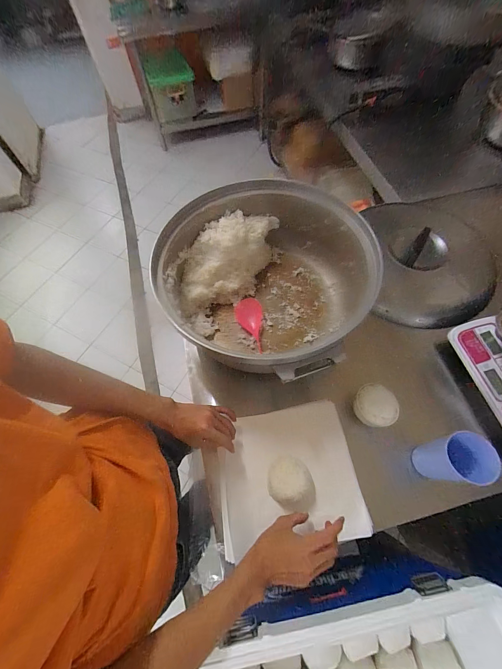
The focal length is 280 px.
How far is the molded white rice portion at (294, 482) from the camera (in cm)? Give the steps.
Endpoints: (290, 456), (290, 508)
True size ≈ 10.2 cm
Size in the image = 508 - 456 = 52 px
Distance from the camera = focal length × true size / size in the image = 280 × 10.2 / 52 = 54.9 cm
